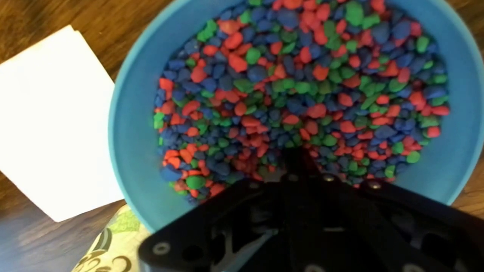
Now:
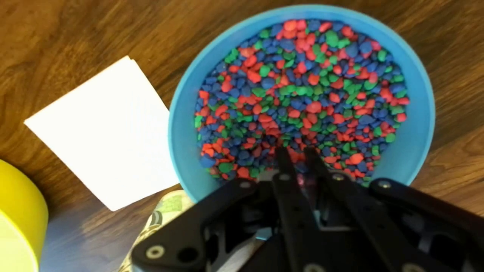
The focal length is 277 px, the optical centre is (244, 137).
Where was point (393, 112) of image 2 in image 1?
[423, 124]
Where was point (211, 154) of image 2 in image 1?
[177, 164]
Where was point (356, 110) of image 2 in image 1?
[373, 118]
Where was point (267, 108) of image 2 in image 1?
[254, 108]
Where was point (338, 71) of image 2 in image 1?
[356, 64]
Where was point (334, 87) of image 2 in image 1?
[347, 85]
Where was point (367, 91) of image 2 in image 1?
[392, 93]
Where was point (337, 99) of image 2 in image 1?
[349, 103]
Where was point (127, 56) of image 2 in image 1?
[69, 26]
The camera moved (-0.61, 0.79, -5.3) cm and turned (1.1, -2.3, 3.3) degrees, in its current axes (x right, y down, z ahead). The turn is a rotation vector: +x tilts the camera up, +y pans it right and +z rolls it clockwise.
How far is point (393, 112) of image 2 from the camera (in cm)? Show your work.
Match in image 1: (423, 124)
Lens distortion: small
Without the rotation = (423, 124) rotated by (-1.1, 2.3, -3.3) degrees = (438, 118)
Disparity in x = 438 - 393 = 45 px
Pixels from centre = 438 - 244 = 194 px
Depth = (focal length * move right - pixels from centre * move ahead) / disparity = (277 * (-0.61) - 194 * (-5.3)) / 45 = (-168.97 - (-1028.2)) / 45 = 859.23 / 45 = 19.1 cm
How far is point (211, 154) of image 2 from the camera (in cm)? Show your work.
Match in image 1: (177, 164)
Lens distortion: small
Without the rotation = (177, 164) rotated by (-1.1, 2.3, -3.3) degrees = (190, 173)
Disparity in x = 190 - 211 = -21 px
Pixels from centre = 190 - 244 = -54 px
Depth = (focal length * move right - pixels from centre * move ahead) / disparity = (277 * (-0.61) - (-54) * (-5.3)) / (-21) = (-168.97 - 286.2) / (-21) = -455.17 / (-21) = 21.7 cm
